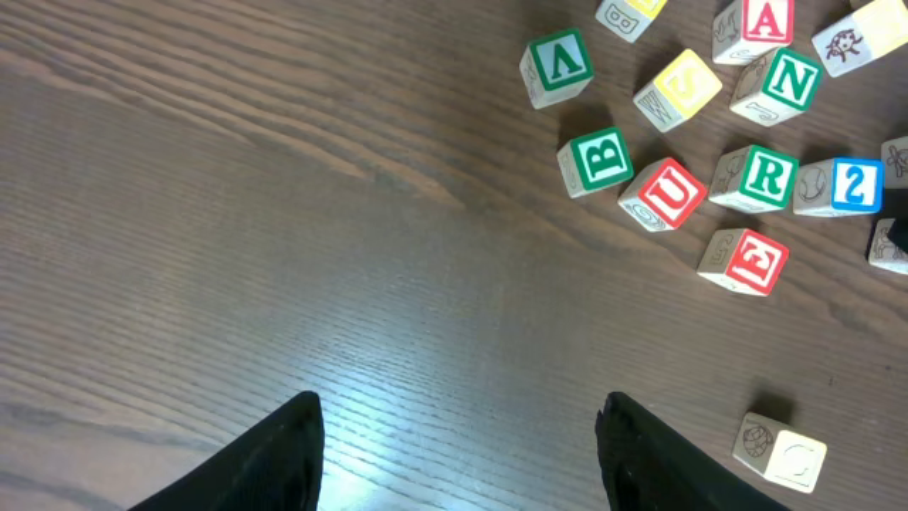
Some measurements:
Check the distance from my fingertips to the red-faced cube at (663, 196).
roughly 210 mm
